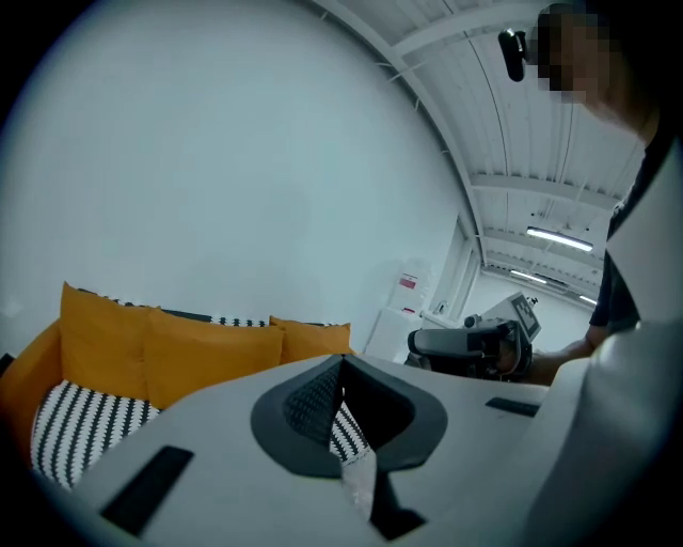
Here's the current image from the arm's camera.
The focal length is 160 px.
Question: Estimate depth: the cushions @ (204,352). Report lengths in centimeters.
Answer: The depth is 42.6 centimeters.

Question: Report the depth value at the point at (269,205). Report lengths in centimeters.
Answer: That's 69.9 centimeters.

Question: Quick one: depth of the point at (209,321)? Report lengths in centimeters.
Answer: 61.7 centimeters from the camera.

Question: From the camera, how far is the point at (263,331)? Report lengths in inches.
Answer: The camera is 24.2 inches from the point at (263,331).

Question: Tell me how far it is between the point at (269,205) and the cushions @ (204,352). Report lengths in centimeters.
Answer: 66.9 centimeters

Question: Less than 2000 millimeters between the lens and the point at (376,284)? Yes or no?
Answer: yes

